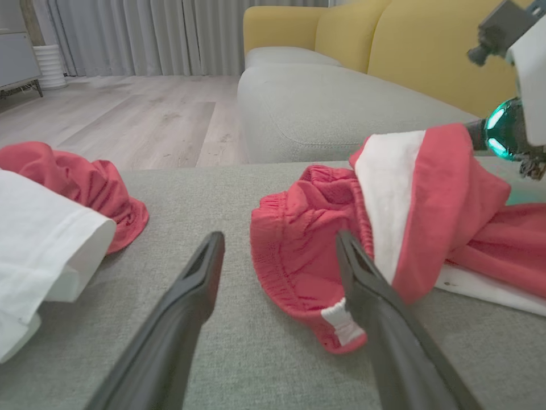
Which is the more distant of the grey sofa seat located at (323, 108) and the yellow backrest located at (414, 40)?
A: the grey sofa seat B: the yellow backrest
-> B: the yellow backrest
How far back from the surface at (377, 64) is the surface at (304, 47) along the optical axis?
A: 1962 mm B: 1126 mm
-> B: 1126 mm
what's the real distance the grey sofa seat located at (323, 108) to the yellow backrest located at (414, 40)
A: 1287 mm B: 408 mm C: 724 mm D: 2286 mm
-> C: 724 mm
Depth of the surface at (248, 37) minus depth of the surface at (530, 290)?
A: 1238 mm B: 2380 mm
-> B: 2380 mm
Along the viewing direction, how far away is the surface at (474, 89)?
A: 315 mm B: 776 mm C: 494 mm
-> B: 776 mm
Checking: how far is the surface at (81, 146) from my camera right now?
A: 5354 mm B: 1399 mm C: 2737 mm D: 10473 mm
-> B: 1399 mm
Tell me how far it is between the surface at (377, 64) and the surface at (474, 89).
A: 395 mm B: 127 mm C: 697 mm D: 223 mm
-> C: 697 mm
